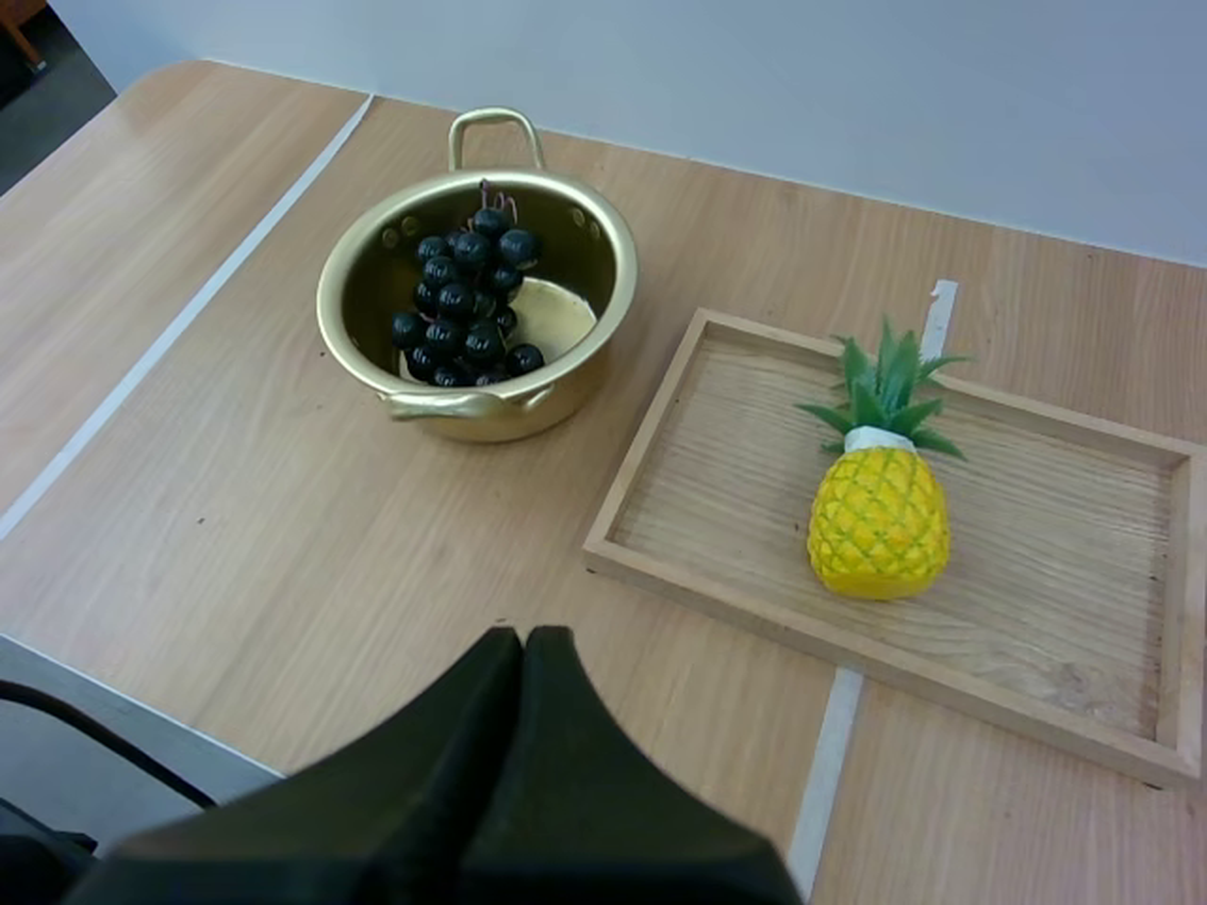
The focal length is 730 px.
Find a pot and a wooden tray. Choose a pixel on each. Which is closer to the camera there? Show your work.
Pot: at (572, 302), depth ≈ 43.6 cm
Wooden tray: at (1058, 632), depth ≈ 32.2 cm
Comparison: 32.2 < 43.6
Closer: wooden tray
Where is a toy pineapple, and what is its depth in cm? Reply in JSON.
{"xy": [877, 523], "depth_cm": 29.3}
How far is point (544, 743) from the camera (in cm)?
7.7
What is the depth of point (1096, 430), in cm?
35.6
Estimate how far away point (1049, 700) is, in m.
0.308
